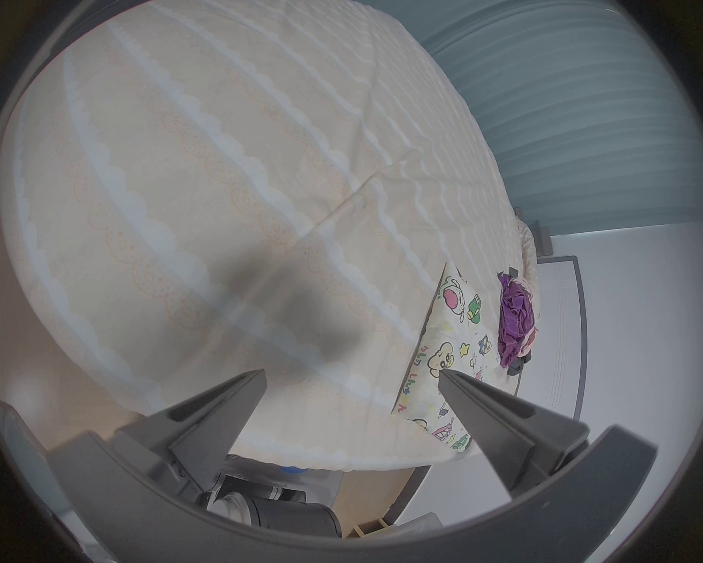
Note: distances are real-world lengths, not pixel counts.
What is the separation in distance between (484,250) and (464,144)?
0.343 metres

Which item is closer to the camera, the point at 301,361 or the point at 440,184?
the point at 301,361

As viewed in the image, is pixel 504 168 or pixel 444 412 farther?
pixel 504 168

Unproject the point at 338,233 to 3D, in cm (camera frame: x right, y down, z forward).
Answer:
(-1.1, -4.0, 15.6)

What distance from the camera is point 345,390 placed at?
15.1cm

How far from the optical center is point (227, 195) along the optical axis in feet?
0.347

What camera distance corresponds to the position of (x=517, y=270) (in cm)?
64.2

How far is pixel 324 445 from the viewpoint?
134 mm

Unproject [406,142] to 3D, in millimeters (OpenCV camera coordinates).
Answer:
(83, -208, 238)

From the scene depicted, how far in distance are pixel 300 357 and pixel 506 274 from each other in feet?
2.312

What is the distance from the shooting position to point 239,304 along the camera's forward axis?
0.109 meters

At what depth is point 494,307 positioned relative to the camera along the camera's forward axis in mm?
445

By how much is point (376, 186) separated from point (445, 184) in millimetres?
197

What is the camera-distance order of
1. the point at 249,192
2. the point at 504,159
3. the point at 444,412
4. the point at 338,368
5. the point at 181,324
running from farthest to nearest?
the point at 504,159
the point at 444,412
the point at 338,368
the point at 249,192
the point at 181,324

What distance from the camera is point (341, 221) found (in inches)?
6.24

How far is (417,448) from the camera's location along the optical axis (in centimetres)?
21.6

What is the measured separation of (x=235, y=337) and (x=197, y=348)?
2.5cm

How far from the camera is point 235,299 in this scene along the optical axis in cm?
10.7

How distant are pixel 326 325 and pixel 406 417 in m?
0.146

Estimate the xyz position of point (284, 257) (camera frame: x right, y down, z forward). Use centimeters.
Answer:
(-4.7, -1.7, 12.8)

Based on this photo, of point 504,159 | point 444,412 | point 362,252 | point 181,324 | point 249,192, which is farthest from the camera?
point 504,159

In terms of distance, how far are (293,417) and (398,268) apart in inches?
6.71

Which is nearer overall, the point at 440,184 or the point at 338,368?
the point at 338,368
